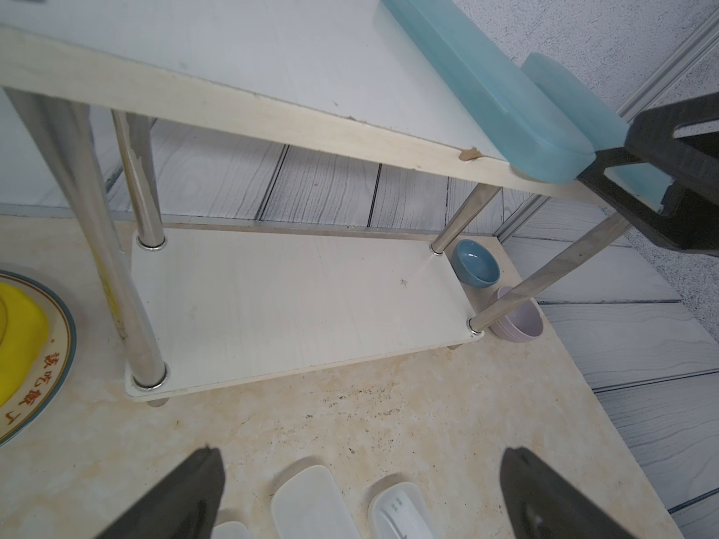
Question: How far is the surface at 522,311 from me, looking through this camera?
A: 318 mm
B: 1204 mm
C: 619 mm
D: 2341 mm
Answer: C

Question: Find the distance between the surface at 256,454 and the camera.
A: 333 mm
B: 226 mm
Answer: A

Question: Give the range difference of the surface at 88,494 relative to the surface at 299,97.
A: 145 mm
B: 73 mm
C: 581 mm
D: 290 mm
Answer: A

Question: Which is farther out, the surface at 241,27 or the surface at 12,492?
A: the surface at 12,492
B: the surface at 241,27
Answer: A

